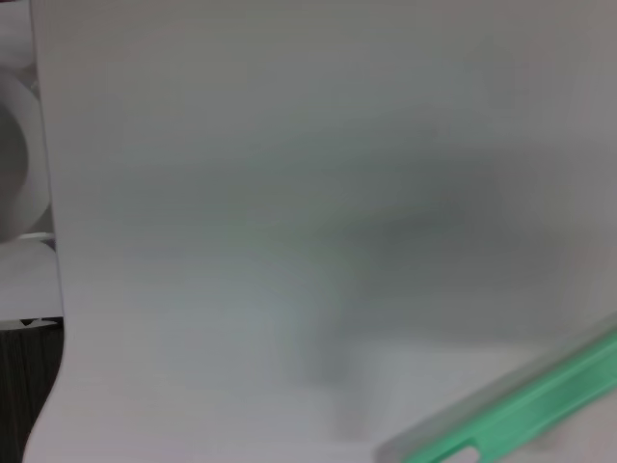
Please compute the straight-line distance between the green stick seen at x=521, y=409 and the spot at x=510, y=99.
0.106 m
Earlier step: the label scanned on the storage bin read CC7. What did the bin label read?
It read CC7.
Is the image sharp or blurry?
The image is rather blurry, with soft shadows and dim lighting.
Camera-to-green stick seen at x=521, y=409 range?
0.202 m
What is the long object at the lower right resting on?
It appears to be lying on a plain pale grey or white surface.
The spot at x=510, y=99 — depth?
0.200 m
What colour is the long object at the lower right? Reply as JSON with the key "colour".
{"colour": "green"}
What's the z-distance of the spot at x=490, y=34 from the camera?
0.199 m
